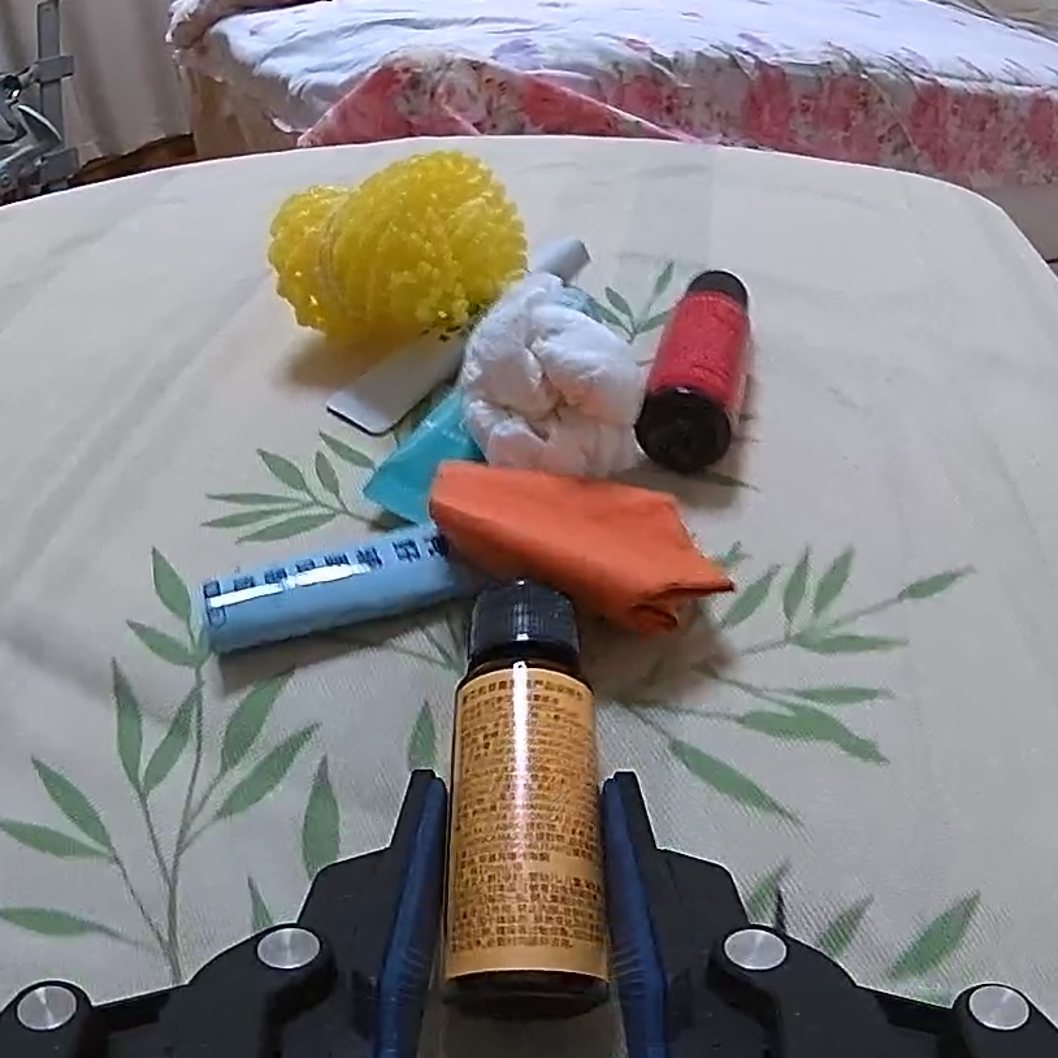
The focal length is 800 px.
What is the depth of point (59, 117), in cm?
169.1
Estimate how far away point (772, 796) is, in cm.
13.0
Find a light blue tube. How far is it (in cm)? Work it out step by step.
Location: (330, 595)
Edges: (203, 626), (449, 559)
Size in the image = sqrt((449 - 203)^2 + (626 - 559)^2) = 255 px
True size: about 5.0 cm
Depth = focal length * true size / size in the image = 800 * 5.0 / 255 = 15.7 cm
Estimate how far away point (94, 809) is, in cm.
13.3
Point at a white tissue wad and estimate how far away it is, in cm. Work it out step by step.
Location: (551, 387)
Edges: (462, 365), (644, 378)
Size in the image = sqrt((644 - 462)^2 + (378 - 365)^2) = 182 px
True size: about 3.9 cm
Depth = focal length * true size / size in the image = 800 * 3.9 / 182 = 17.1 cm
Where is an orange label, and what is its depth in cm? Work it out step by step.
Location: (525, 751)
Edges: (451, 821), (598, 821)
Size in the image = 598 - 451 = 147 px
True size: about 2.0 cm
Depth = focal length * true size / size in the image = 800 * 2.0 / 147 = 10.9 cm
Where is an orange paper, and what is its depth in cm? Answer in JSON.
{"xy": [577, 543], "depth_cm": 14.8}
